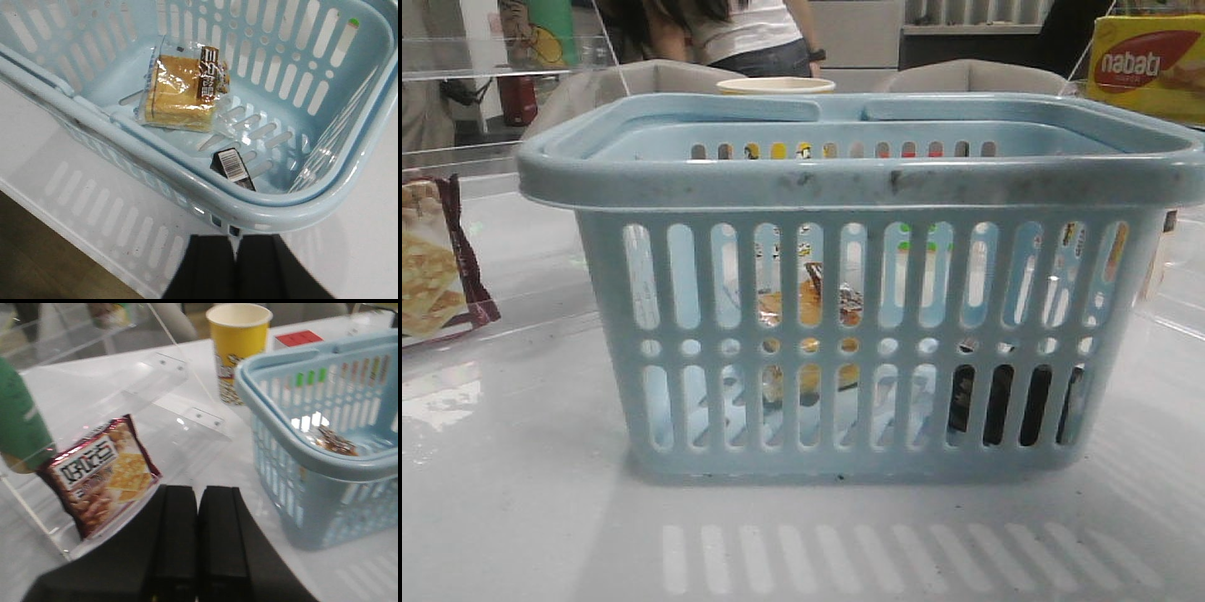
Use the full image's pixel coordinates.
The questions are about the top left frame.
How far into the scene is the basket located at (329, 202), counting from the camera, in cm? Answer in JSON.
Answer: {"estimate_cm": 19.6}
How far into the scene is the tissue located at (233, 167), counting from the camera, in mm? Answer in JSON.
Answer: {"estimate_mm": 341}
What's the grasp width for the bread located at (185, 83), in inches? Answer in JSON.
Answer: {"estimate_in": 3.3}
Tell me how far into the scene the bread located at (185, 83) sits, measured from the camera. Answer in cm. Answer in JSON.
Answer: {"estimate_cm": 39.3}
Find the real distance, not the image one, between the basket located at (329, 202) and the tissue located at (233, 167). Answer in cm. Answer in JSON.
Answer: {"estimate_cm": 15.5}
